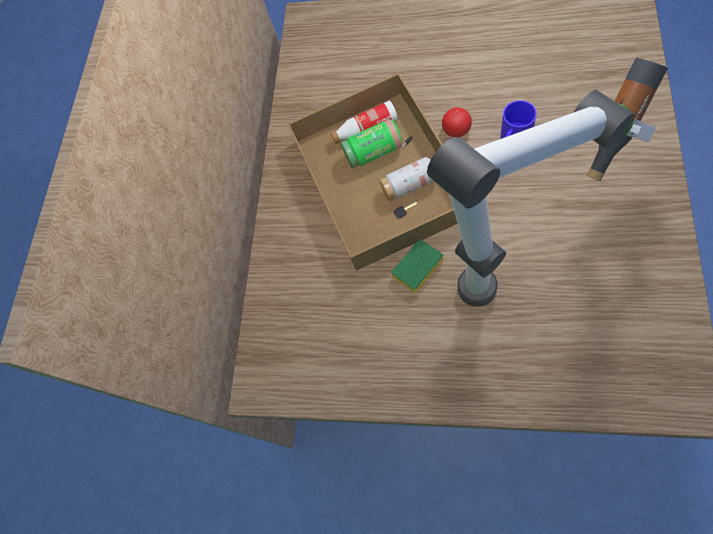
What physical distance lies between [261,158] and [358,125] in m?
0.38

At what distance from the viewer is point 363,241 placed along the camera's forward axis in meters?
1.30

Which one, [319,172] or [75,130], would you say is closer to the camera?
[75,130]

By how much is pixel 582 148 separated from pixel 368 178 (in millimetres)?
500

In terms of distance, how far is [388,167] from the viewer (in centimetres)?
136.7

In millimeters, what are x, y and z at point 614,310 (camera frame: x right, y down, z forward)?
(528, 88, 1155)

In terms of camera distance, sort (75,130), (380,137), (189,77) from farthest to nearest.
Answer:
(380,137) → (189,77) → (75,130)

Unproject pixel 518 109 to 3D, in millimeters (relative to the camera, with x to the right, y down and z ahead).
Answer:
(375, -365, 1310)

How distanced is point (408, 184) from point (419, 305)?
0.28 meters

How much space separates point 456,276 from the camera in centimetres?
123.8

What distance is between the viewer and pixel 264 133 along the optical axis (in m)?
1.65

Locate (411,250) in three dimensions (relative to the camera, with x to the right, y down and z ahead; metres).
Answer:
(0.121, -0.036, 1.247)

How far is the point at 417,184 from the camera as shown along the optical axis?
129.1 cm

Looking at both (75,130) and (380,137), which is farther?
(380,137)

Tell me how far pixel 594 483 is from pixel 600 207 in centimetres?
96.1

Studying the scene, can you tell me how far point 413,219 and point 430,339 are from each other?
0.29 m

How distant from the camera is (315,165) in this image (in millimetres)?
1405

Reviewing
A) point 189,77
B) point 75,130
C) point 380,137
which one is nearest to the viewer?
point 75,130

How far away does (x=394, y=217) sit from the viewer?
1.31 metres

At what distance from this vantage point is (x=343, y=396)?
118.0 centimetres

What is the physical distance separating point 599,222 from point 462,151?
0.67 meters

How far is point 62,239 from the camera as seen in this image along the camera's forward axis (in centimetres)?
80.5

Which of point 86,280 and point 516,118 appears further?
point 516,118
